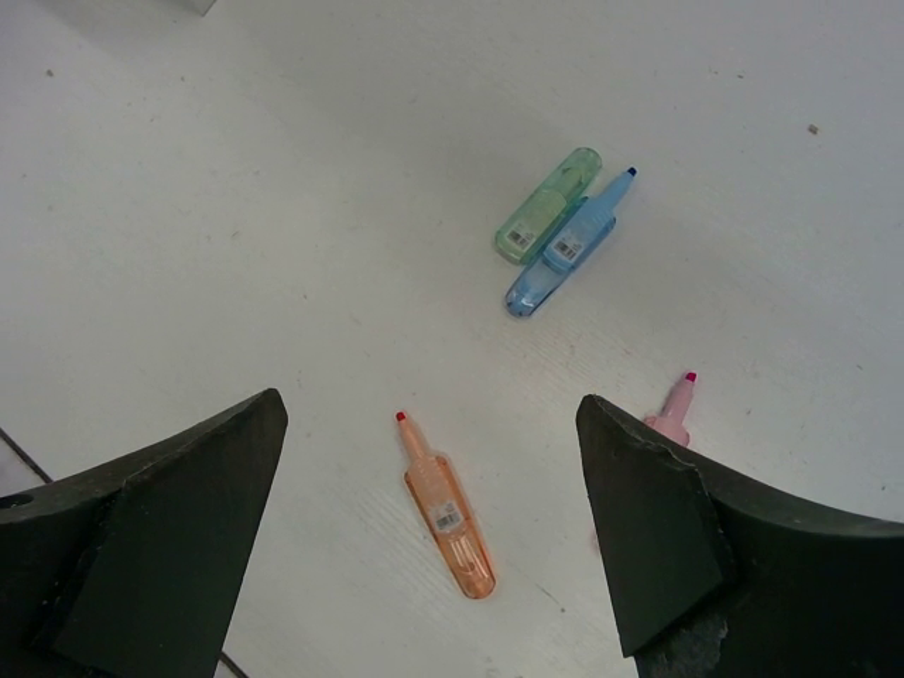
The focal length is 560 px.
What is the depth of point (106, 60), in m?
0.40
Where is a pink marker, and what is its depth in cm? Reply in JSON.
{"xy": [670, 423], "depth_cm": 31.4}
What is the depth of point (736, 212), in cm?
33.8
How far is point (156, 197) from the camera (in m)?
0.38
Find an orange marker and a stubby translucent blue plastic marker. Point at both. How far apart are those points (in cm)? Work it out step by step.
Orange marker: pixel (431, 480), depth ≈ 32.5 cm
Stubby translucent blue plastic marker: pixel (591, 222), depth ≈ 33.4 cm
Offset across the image ≈ 18.1 cm
Depth offset = 33.4 − 32.5 = 0.9 cm
Total distance = √(offset across the image² + depth offset²) = √(18.1² + 0.9²) = 18.1 cm
